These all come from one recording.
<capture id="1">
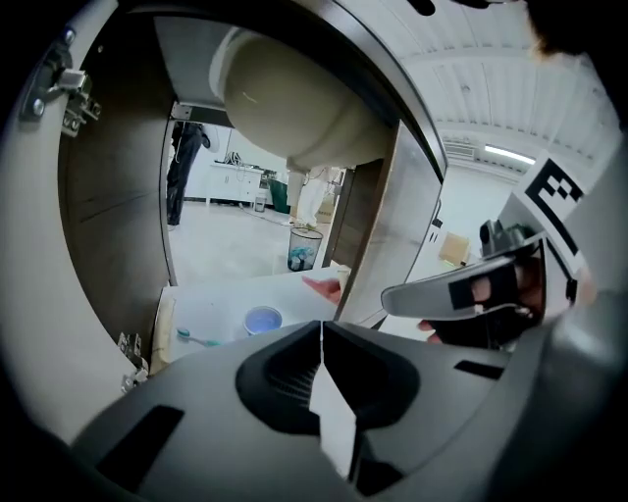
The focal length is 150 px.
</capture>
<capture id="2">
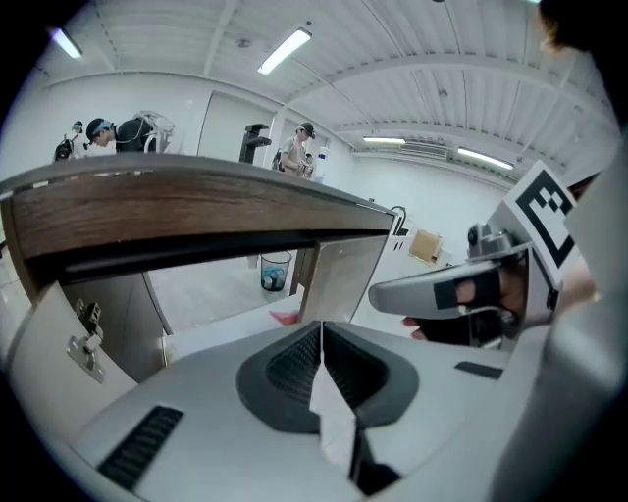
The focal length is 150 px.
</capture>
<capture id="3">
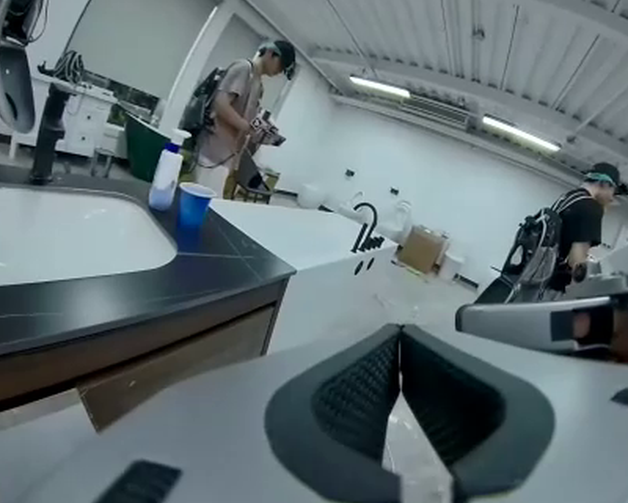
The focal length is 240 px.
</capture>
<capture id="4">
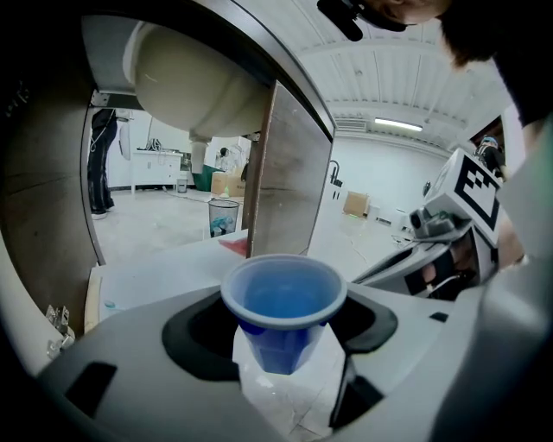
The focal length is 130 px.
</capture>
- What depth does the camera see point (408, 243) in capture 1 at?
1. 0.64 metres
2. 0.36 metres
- 2
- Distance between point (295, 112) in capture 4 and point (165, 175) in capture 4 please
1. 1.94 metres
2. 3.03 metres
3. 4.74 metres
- 2
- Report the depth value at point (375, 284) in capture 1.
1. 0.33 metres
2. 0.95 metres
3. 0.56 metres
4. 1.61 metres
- 1
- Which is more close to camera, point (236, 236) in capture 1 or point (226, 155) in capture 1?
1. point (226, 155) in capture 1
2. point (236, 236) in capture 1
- 2
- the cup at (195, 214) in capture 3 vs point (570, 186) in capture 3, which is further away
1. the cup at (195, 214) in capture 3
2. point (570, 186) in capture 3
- 2
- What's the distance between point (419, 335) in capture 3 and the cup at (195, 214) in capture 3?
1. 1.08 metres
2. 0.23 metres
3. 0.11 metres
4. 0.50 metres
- 4
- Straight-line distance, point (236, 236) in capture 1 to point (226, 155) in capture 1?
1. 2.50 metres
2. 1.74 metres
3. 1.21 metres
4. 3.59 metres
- 1
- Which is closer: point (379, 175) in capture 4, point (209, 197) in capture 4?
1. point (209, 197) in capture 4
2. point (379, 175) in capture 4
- 1
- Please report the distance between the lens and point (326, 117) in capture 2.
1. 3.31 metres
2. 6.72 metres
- 1
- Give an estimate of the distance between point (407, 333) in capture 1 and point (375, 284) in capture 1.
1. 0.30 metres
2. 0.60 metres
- 2
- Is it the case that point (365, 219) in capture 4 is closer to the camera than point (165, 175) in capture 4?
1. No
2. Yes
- 1
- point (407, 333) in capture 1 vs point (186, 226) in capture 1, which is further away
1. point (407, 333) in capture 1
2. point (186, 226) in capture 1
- 2
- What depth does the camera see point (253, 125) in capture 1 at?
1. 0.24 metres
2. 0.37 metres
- 1
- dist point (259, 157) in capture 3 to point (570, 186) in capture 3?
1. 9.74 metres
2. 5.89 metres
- 2
